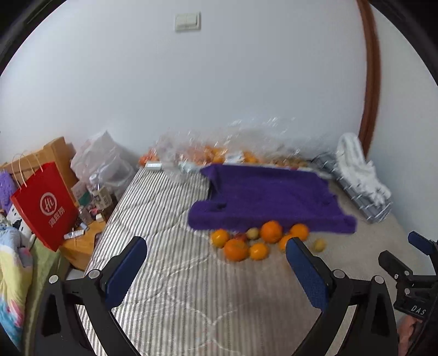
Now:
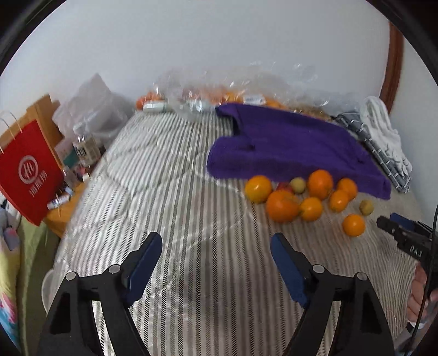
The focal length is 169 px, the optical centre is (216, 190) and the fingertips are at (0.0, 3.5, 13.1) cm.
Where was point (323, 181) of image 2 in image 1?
[273, 230]
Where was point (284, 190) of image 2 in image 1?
[236, 239]
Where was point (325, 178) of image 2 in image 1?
[274, 227]
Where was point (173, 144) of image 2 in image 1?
[167, 202]
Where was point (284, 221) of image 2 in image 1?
[237, 260]
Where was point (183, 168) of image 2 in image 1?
[173, 221]
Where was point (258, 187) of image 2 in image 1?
[218, 236]
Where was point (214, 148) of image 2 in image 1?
[192, 209]
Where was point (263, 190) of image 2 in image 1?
[222, 239]
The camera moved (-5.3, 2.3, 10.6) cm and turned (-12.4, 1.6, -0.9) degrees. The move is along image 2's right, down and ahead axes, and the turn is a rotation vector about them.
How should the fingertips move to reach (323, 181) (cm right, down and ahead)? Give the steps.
Same point in image 1: (273, 230)
Lens distortion: too large to triangulate
Depth ≈ 19.2 cm
Right of the camera ≈ 14.4 cm
Down from the camera ≈ -1.1 cm
Offset = (right, down, depth) − fingertips = (14.4, -1.1, 19.2) − (0.0, 3.5, 13.1) = (14.4, -4.6, 6.1) cm
Is that point where the fingertips would close? no
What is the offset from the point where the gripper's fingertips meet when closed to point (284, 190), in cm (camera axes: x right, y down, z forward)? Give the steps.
Same point in image 1: (236, 239)
Lens distortion: small
Corrected for the turn = (236, 239) rotated by (12.4, -1.6, 0.9) degrees = (230, 201)
Disparity in x = 230 − 284 = -54 px
Pixels from centre = 230 − 216 = 14 px
Depth = (focal length × move right − pixels from centre × move ahead) / disparity = (169 × (-5.3) − 14 × 10.6) / (-54) = (-895.7 − 148.4) / (-54) = -1044.1 / (-54) = 19.3 cm
Right of the camera ≈ 8.3 cm
Down from the camera ≈ 0.1 cm
Offset = (right, down, depth) − fingertips = (8.3, 0.1, 19.3) − (0.0, 3.5, 13.1) = (8.3, -3.4, 6.2) cm
Is that point where the fingertips would close? no
